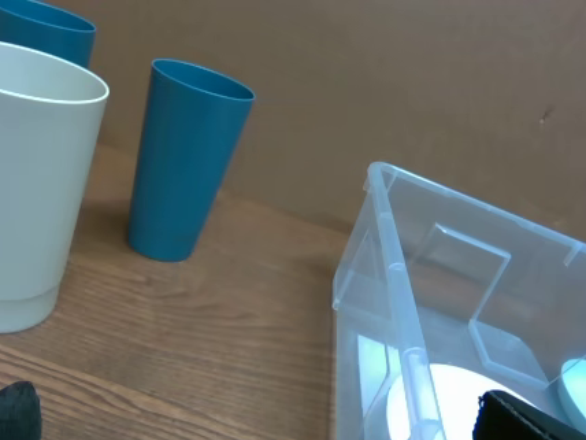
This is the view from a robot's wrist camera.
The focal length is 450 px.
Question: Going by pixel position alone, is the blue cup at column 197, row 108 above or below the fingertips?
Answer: In the picture, the blue cup at column 197, row 108 is above the fingertips.

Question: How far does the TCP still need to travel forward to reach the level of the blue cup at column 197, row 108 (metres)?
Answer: Still 0.281 m.

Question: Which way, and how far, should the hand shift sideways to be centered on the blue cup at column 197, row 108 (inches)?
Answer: My estimate is 1.9 in left.

